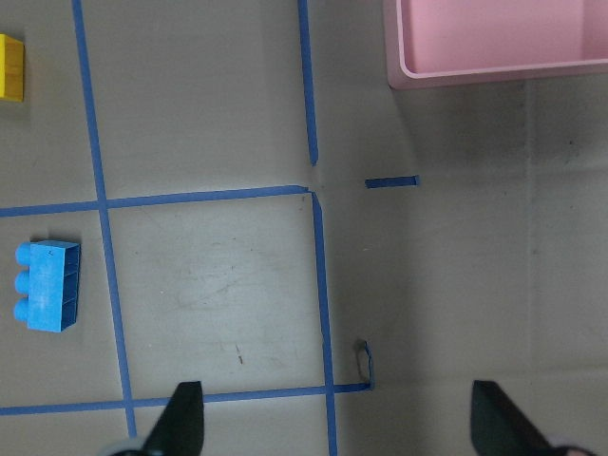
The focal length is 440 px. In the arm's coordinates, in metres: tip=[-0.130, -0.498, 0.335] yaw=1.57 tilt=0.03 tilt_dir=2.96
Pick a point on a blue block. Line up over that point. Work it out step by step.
Blue block: at (47, 284)
Where the gripper would land: (318, 255)
Offset right in the image: about -0.293 m
Offset up in the image: about -0.020 m
Image right, in the arm's axes = (cos(yaw), sin(yaw)) = (cos(1.57), sin(1.57)) = (0.001, 1.000)
Image up, in the arm's axes = (-sin(yaw), cos(yaw)) = (-1.000, 0.001)
Move = offset right * image right + offset up * image up = -0.293 * (0.001, 1.000) + (-0.020) * (-1.000, 0.001) = (0.020, -0.293) m
Target = tip + move = (-0.130, -0.498) + (0.020, -0.293) = (-0.110, -0.791) m
Distance to move = sqrt(0.020^2 + (-0.293)^2) = 0.294 m
Lined up before moving (within 0.02 m)? 0.294 >= 0.02, so no
